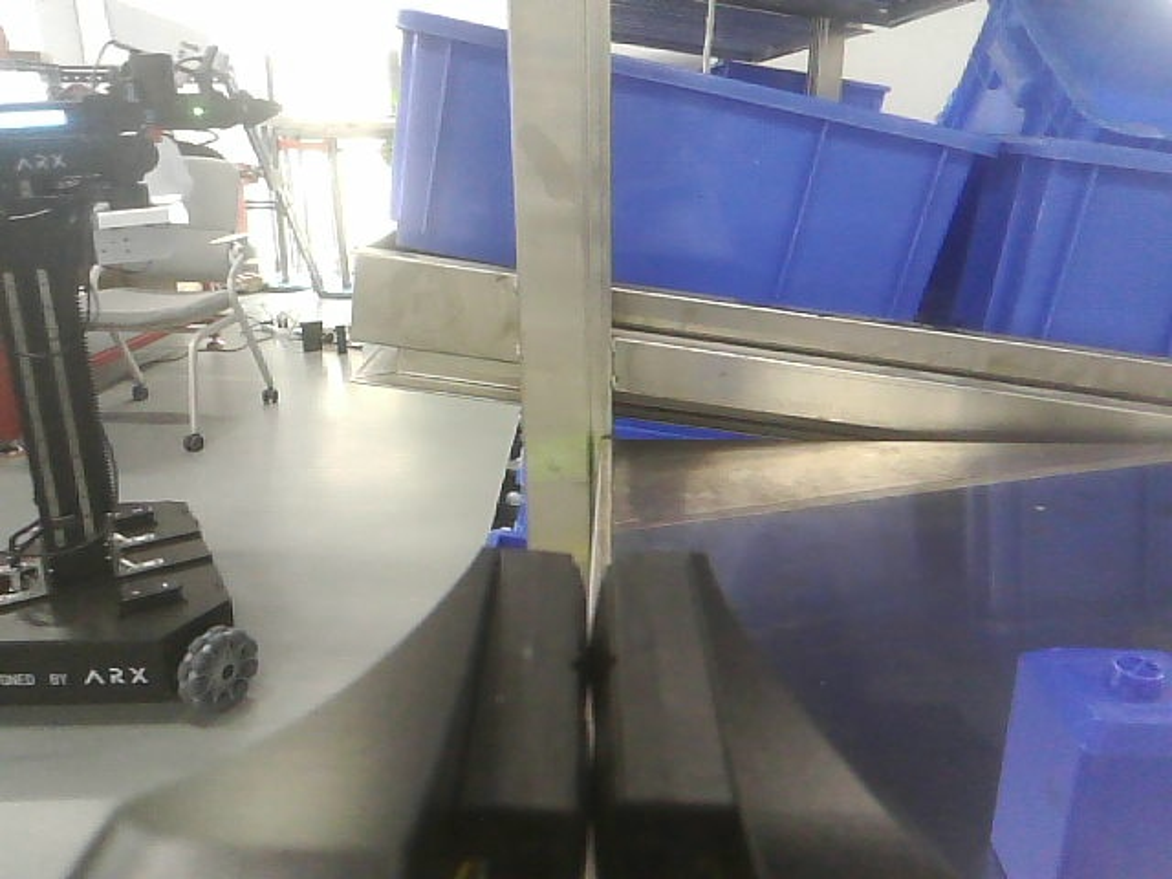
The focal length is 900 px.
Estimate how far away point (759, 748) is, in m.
0.076
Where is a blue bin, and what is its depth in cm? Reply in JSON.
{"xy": [762, 196], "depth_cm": 69.9}
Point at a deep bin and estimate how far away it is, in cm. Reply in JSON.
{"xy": [1068, 260], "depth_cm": 66.5}
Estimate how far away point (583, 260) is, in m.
0.597
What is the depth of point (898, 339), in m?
0.661
